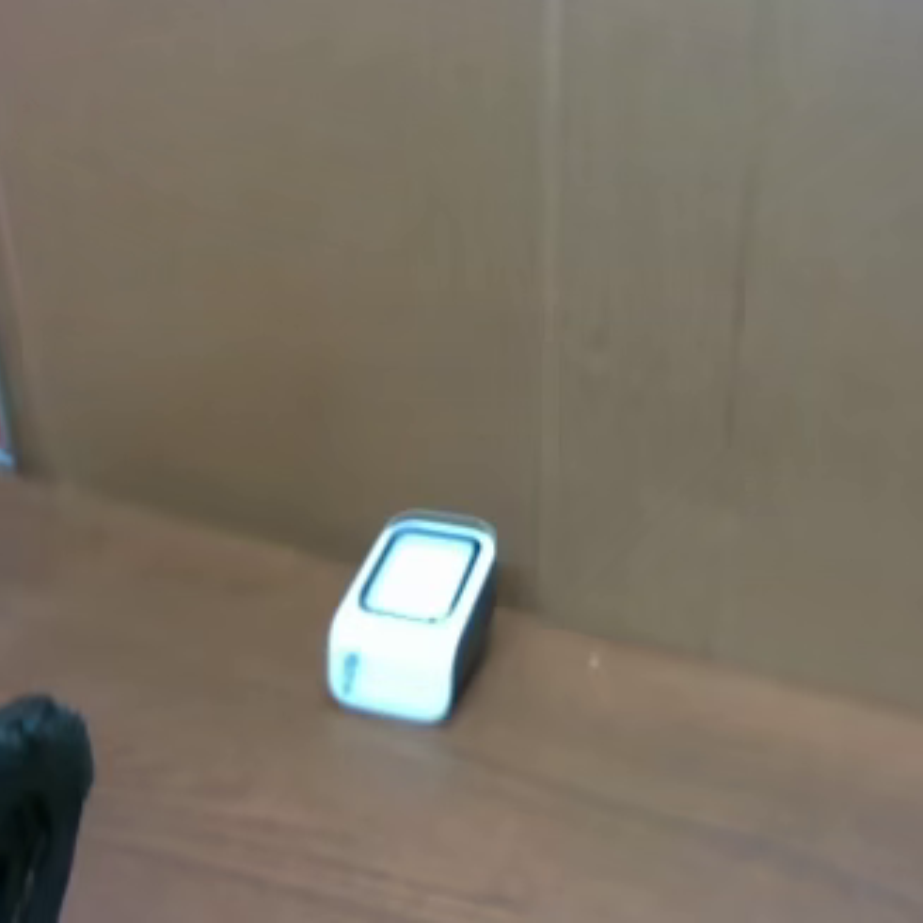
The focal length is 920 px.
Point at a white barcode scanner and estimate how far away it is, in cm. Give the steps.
Location: (410, 625)
Endpoints: (393, 715), (431, 512)
Size in pixels = √((431 - 393)² + (715 - 512)²) = 207 px
Actual size ≈ 14.9 cm
Distance from the camera = focal length · actual size / size in pixels = 920 · 14.9 / 207 = 66.2 cm
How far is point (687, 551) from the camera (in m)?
0.673
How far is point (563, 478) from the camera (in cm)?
70.1
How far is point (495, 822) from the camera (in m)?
0.530
